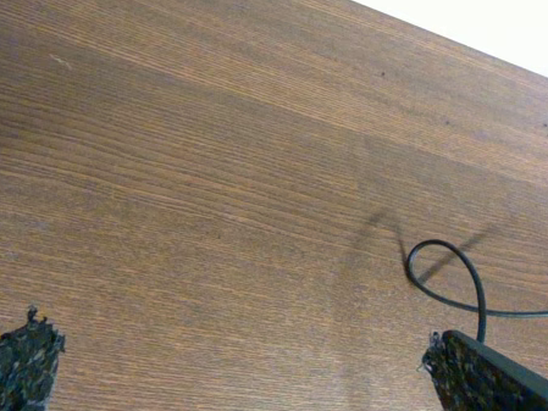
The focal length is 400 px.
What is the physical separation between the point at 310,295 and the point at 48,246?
169 mm

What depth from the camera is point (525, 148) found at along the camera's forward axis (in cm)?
40.4

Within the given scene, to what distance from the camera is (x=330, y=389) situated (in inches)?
10.11

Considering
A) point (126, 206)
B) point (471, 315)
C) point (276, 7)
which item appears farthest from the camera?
point (276, 7)

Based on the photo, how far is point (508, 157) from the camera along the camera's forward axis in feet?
1.283

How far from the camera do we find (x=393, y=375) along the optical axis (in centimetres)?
27.6

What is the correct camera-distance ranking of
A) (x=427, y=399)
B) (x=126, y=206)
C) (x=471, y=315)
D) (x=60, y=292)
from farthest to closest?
1. (x=471, y=315)
2. (x=427, y=399)
3. (x=126, y=206)
4. (x=60, y=292)

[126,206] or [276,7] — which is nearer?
[126,206]

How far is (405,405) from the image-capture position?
272 millimetres

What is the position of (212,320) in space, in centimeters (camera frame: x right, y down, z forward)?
(-3.8, 7.2, 24.6)

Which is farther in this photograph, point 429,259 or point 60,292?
point 429,259

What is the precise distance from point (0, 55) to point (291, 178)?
216mm

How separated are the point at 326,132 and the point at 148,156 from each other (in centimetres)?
14.4

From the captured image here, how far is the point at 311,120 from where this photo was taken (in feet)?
1.064

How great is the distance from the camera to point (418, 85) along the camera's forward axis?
1.250 feet

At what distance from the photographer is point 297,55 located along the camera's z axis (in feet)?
1.123

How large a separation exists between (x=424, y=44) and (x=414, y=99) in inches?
2.90

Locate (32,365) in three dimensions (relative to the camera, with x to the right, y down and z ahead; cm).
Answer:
(-5.1, 3.4, 8.0)

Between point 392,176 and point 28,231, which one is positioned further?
point 392,176

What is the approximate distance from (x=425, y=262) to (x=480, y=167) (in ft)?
0.398

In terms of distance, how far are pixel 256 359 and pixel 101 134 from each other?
0.585 feet

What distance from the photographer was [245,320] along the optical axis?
0.829ft

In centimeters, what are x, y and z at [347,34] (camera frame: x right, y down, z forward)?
(6.8, -15.9, 37.2)
